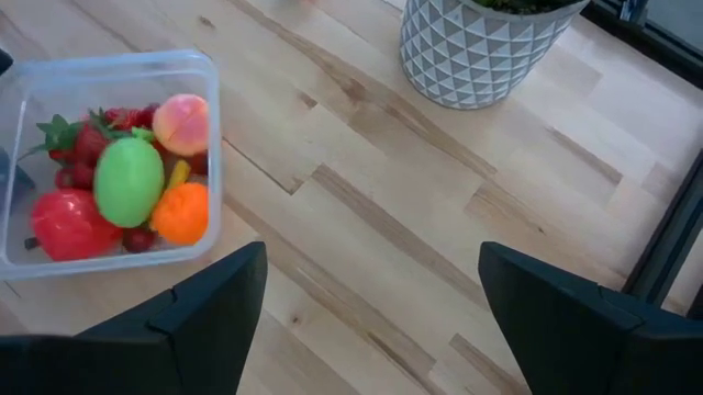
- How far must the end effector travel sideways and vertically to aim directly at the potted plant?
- I'd say 8.4 cm right and 7.1 cm up.
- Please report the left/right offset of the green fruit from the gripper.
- It's 17.4 cm left.
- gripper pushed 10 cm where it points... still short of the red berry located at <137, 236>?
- Yes.
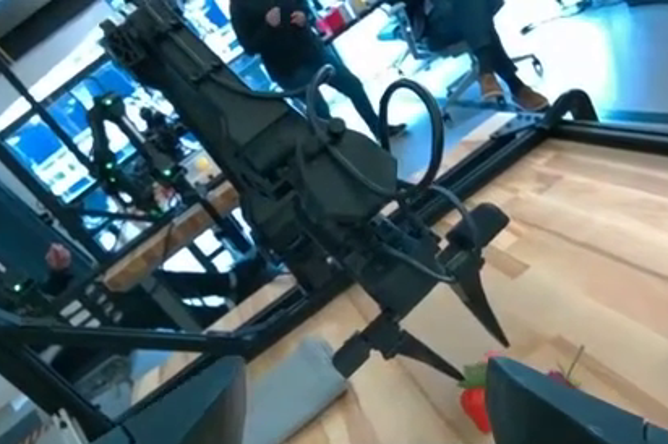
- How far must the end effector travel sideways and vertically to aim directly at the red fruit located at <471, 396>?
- I'd say 10.0 cm right and 16.8 cm down.
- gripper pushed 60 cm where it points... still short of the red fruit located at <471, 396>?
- No.
